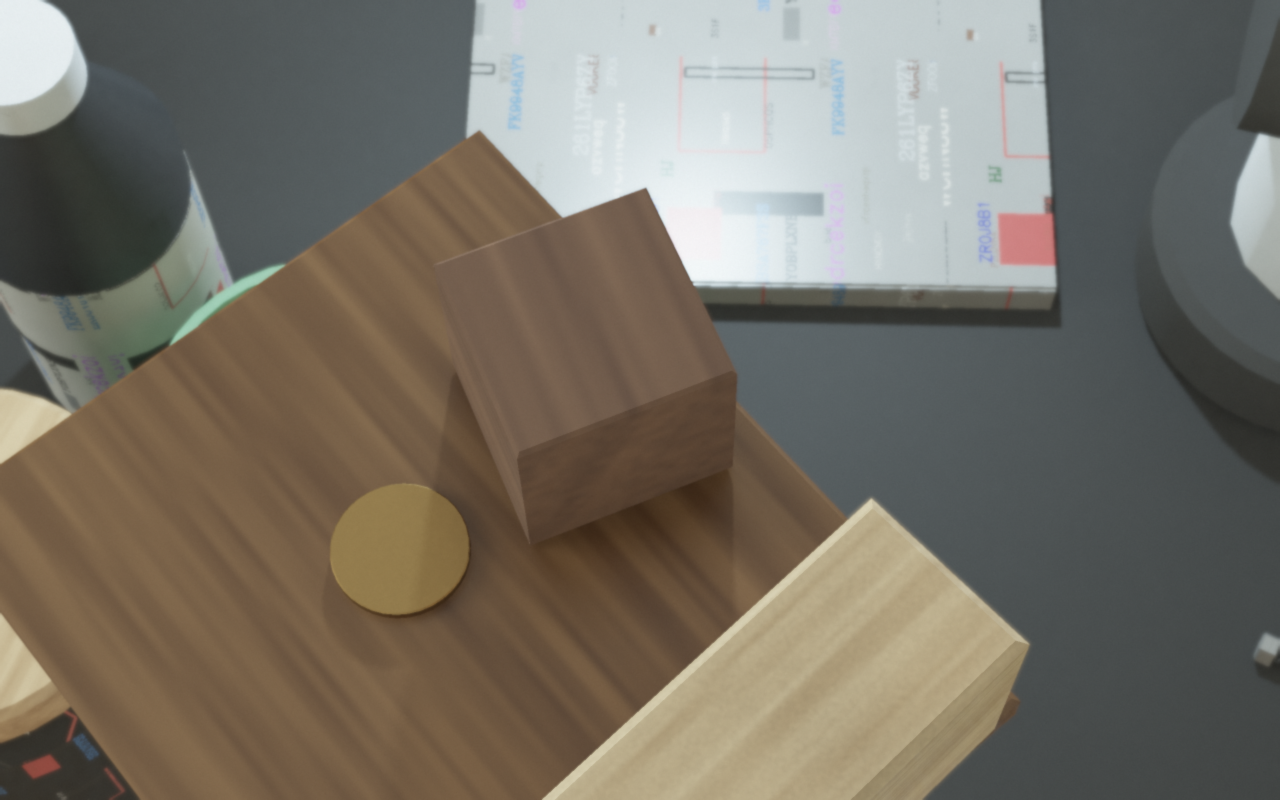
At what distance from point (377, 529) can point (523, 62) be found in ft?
1.310

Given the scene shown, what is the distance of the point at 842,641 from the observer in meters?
0.283

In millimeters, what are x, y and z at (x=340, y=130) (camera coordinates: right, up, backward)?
(-94, 84, -713)

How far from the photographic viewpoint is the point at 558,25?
71.4 centimetres

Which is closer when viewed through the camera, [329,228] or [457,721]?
[457,721]

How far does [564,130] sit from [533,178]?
1.9 cm

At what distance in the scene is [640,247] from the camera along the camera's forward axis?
1.031ft

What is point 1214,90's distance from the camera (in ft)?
2.346

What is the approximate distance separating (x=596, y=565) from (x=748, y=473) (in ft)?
0.087

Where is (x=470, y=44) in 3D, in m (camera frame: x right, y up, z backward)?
(-0.054, 0.113, -0.726)

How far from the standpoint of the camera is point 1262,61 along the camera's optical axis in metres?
0.541

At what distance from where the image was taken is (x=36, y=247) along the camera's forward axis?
0.560 m

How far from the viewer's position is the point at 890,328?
0.681 metres

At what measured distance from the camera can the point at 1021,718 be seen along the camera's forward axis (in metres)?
0.628

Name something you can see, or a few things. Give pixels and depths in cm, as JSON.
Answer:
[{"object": "coin", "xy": [400, 550], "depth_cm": 32.7}, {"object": "block", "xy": [589, 364], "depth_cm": 30.7}]

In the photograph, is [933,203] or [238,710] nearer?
[238,710]

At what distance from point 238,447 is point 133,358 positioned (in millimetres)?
287

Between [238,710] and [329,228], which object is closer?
[238,710]
